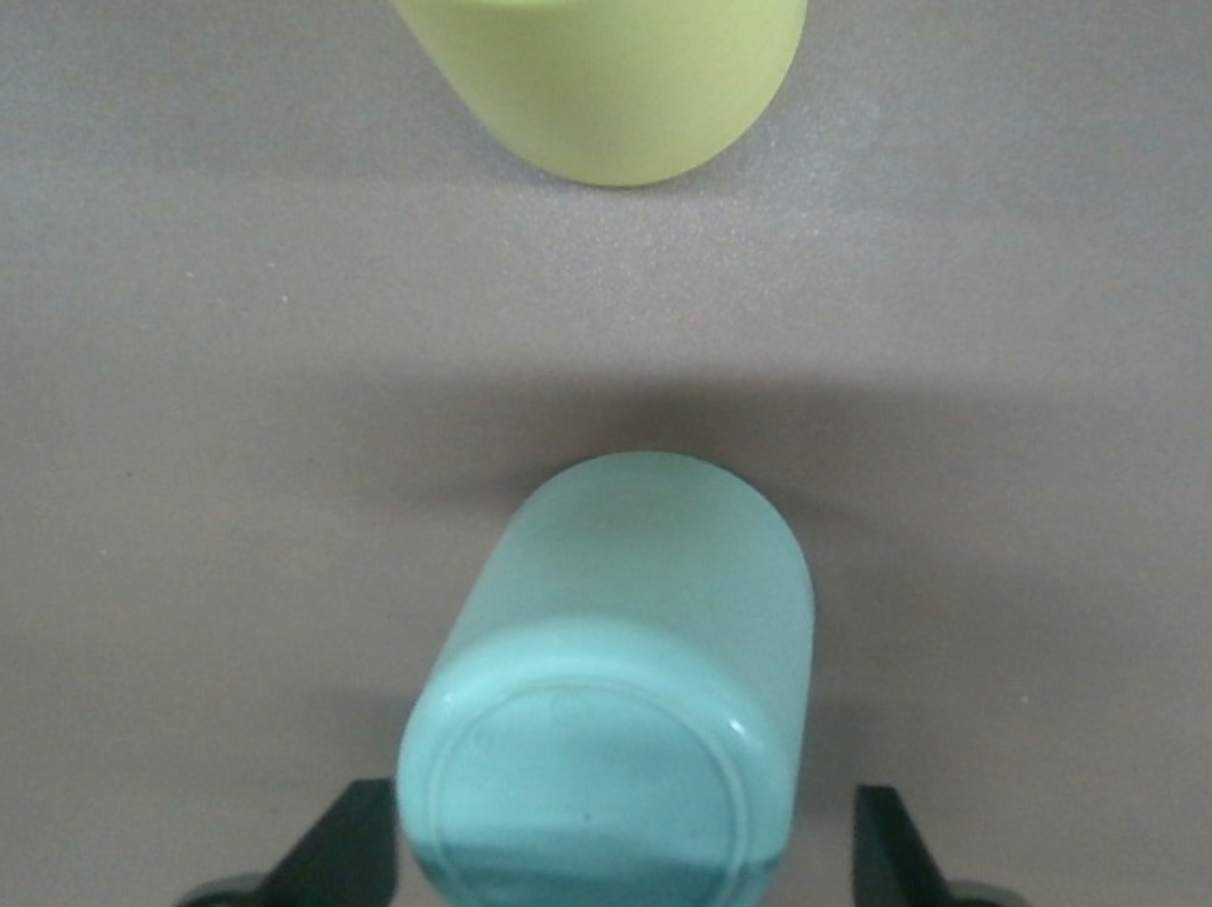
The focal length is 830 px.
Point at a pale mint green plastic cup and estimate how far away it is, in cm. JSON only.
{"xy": [603, 740], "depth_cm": 10.9}
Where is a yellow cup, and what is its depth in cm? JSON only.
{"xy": [612, 86], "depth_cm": 12.2}
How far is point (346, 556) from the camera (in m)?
0.19
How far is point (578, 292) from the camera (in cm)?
17.8
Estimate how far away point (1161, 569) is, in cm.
18.5
